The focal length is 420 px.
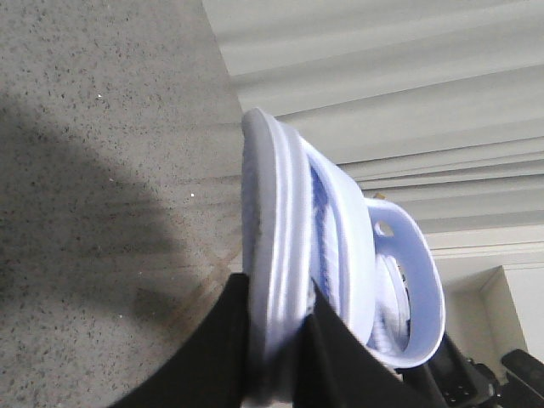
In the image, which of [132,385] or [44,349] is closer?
[44,349]

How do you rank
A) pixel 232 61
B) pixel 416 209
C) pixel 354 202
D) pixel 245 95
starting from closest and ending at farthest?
pixel 354 202
pixel 232 61
pixel 245 95
pixel 416 209

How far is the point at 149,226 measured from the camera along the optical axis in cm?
36.9

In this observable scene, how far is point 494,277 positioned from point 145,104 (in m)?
1.46

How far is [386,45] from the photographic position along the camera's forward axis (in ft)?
2.19

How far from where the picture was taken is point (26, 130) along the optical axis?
23.3cm

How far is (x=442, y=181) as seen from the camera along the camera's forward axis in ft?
3.44

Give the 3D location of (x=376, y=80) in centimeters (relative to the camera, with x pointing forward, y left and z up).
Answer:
(74.5, -18.5, 18.9)

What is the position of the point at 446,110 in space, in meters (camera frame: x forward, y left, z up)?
(0.823, -0.340, 0.148)

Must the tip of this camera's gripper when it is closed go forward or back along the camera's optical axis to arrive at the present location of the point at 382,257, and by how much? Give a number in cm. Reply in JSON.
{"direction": "forward", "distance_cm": 14.0}

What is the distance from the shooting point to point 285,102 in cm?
78.2

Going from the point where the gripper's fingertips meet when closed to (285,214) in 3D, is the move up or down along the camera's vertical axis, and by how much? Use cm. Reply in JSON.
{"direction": "up", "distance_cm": 2.7}

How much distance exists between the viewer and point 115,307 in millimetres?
303

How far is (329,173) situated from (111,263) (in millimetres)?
208

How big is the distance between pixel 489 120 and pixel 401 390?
89.4 centimetres

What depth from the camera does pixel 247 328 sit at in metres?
0.09

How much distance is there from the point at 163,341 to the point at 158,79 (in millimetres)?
248

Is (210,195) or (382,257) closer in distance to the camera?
(382,257)

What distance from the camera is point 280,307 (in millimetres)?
89

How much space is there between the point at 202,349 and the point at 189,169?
0.42 m

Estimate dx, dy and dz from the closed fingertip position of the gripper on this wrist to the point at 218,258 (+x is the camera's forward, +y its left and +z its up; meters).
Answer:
(0.441, 0.072, -0.063)

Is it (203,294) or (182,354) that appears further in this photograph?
(203,294)

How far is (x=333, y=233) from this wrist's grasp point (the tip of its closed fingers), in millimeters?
51

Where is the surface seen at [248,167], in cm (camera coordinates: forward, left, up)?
(11.5, 0.7, 0.5)

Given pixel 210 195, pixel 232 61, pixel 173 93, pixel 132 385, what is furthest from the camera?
pixel 232 61

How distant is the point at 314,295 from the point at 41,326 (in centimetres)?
19.5

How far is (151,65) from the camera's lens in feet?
1.33
